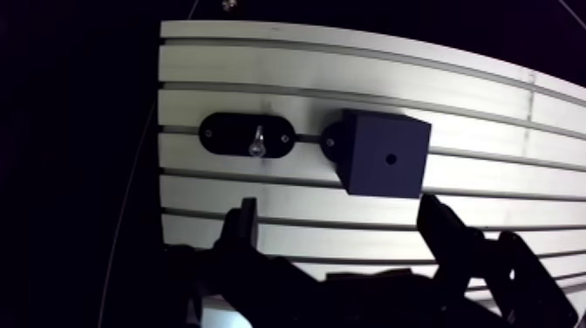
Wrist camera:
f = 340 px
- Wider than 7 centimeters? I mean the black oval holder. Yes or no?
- No.
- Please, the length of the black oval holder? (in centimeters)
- 10.7 centimeters.
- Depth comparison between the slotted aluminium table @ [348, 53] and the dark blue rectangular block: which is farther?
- The slotted aluminium table.
